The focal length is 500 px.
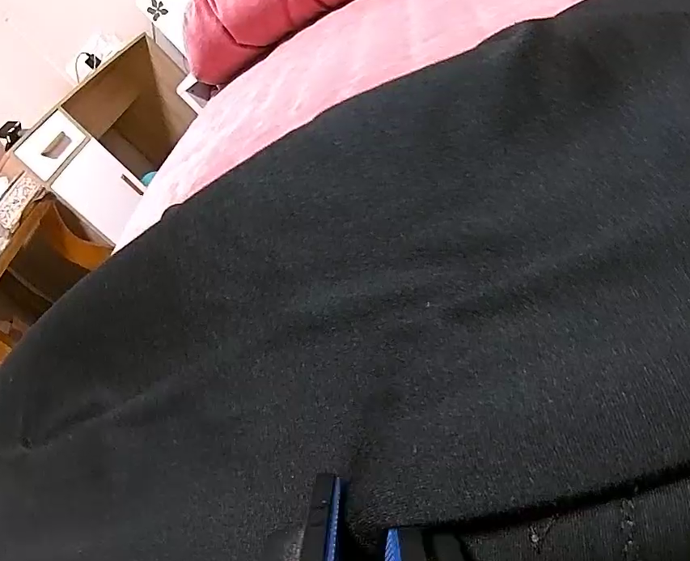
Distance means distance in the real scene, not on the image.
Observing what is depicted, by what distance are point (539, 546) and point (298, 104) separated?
356 millimetres

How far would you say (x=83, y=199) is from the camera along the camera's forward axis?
1433mm

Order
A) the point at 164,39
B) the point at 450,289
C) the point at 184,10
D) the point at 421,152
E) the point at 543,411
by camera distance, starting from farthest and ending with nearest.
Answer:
the point at 164,39, the point at 184,10, the point at 421,152, the point at 450,289, the point at 543,411

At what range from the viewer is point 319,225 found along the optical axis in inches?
5.77

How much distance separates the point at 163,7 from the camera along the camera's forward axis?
67.22 inches

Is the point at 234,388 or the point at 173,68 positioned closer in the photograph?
the point at 234,388

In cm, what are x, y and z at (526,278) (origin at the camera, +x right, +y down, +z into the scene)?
(4.0, -0.1, 10.4)

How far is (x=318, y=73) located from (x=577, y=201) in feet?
1.131

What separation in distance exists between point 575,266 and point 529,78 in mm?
67

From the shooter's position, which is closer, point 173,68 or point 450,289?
point 450,289

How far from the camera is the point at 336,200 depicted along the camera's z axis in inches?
5.73

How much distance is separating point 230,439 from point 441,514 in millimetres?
69

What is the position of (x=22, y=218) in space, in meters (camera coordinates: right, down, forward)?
(-0.913, -0.211, 1.198)

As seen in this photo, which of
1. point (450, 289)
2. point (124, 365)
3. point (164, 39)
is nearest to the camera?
point (450, 289)

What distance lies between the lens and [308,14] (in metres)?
0.628

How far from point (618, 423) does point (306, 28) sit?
2.296 ft

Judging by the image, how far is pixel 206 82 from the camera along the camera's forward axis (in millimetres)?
752

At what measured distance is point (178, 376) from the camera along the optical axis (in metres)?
0.161

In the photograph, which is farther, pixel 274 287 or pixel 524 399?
pixel 274 287

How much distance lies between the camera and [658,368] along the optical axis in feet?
0.246

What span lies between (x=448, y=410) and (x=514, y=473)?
0.84 inches

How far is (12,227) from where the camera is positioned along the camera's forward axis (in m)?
1.174

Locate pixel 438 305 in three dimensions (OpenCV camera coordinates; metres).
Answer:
(0.022, 0.006, 0.115)
